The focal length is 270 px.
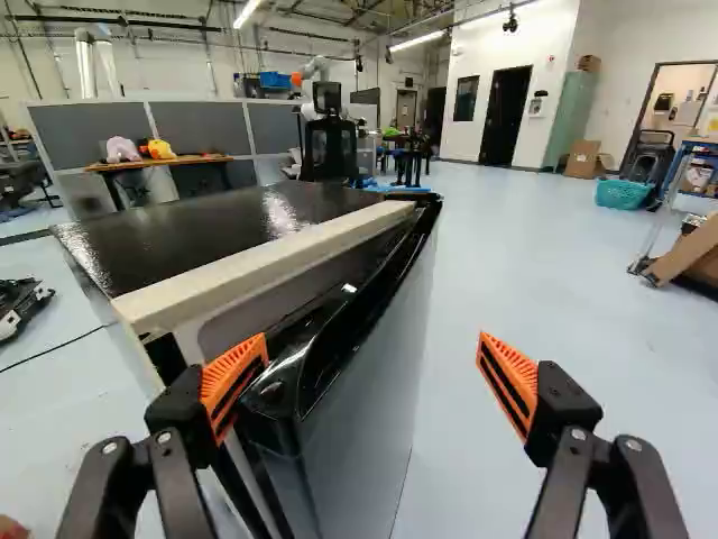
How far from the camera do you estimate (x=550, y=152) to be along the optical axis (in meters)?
5.52

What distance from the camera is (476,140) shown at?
6.58 metres

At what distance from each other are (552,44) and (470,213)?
4.58 metres

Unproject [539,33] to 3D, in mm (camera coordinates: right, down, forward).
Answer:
(3222, -4727, 4966)

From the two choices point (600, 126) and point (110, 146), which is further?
point (600, 126)

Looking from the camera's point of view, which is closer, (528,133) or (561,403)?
(561,403)

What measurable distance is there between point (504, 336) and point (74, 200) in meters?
3.56

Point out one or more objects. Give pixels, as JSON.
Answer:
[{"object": "ajar door", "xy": [359, 437]}]

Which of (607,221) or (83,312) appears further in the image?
(607,221)

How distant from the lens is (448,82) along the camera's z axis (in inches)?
264.34

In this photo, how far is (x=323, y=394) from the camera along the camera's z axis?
16.8 cm

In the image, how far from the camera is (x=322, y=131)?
176.9 cm

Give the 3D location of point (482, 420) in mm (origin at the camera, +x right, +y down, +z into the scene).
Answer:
(385, 478, 912)

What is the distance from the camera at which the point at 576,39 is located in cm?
459.4

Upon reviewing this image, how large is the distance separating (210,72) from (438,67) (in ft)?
18.36

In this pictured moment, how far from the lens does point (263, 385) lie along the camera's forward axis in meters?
0.15

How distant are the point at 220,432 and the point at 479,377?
1120mm

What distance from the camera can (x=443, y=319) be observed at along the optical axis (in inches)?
55.44
